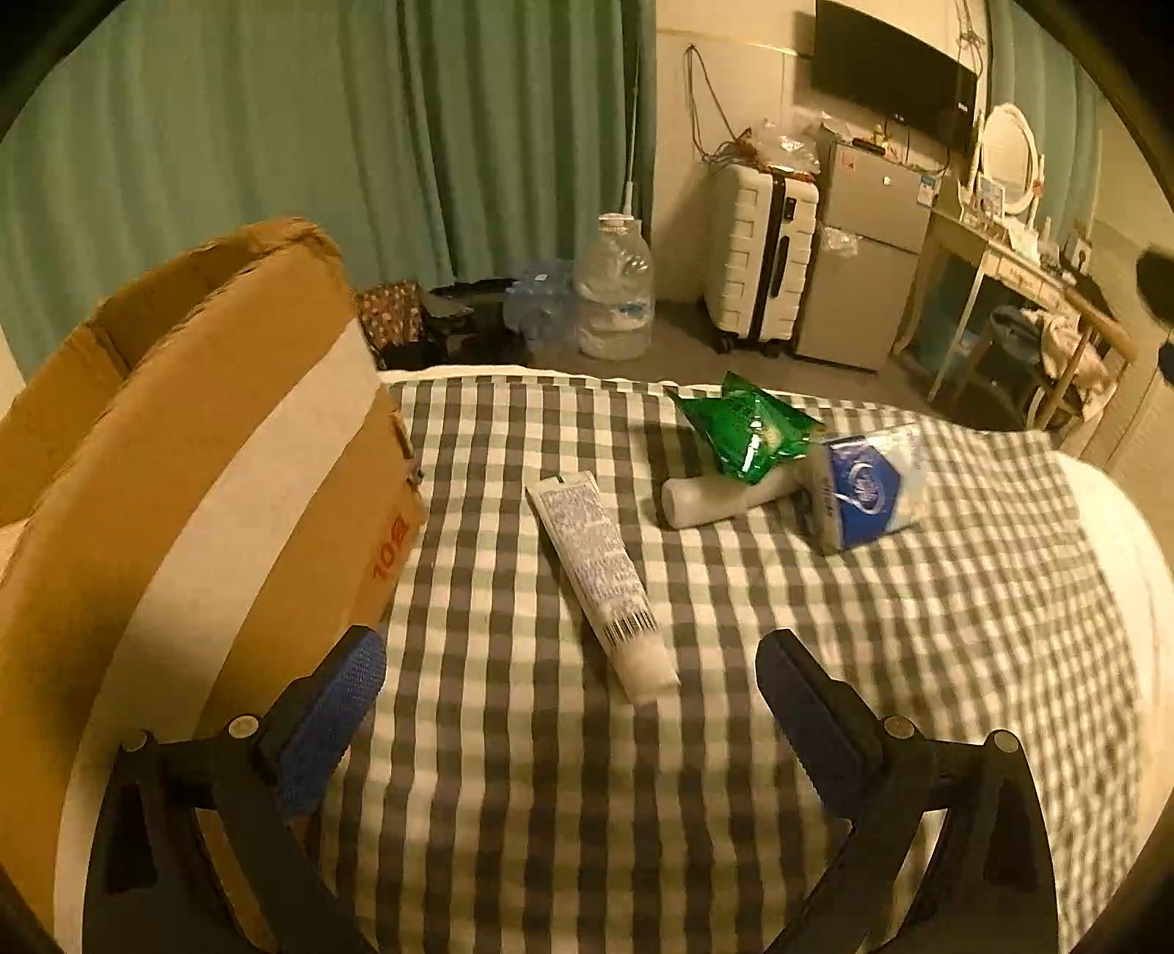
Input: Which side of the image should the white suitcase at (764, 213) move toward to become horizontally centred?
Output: Left.
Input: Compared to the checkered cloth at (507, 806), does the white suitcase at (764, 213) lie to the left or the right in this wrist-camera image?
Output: Right.
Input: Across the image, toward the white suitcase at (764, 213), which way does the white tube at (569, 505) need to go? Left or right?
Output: Right.
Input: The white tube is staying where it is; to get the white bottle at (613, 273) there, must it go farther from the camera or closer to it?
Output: Closer.
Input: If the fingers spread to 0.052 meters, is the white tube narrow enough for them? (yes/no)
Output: Yes.
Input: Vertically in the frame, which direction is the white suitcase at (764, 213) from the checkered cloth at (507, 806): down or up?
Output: Up.
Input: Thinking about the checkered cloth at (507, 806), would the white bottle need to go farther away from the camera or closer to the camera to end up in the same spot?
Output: Closer.
